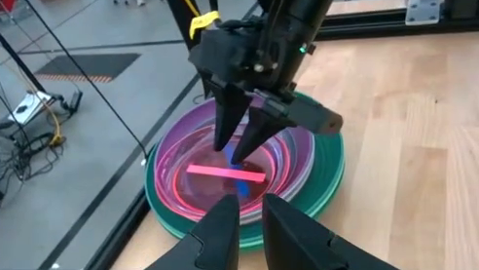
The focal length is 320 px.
Relative to the end effector, the top pink plate located at x=200, y=184 falls on the left.
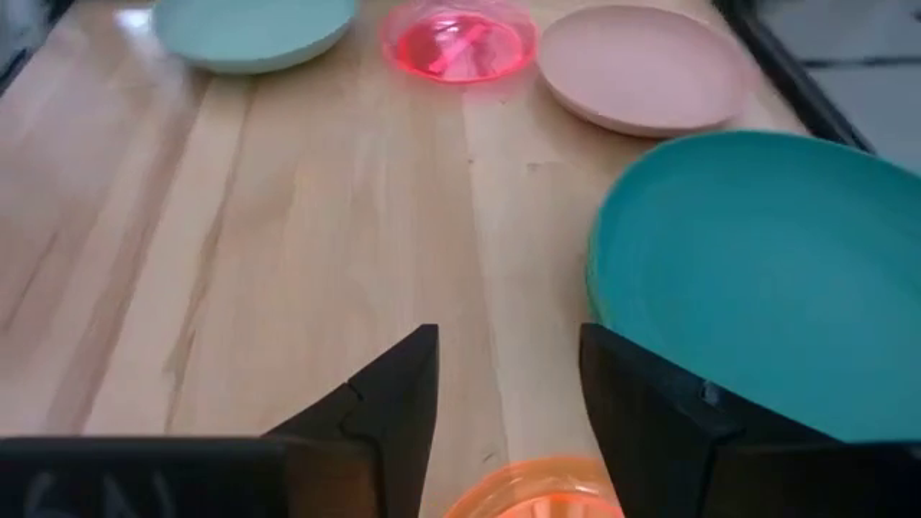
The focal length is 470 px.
Relative to the end effector, the large teal plate located at x=761, y=274 falls on the right.
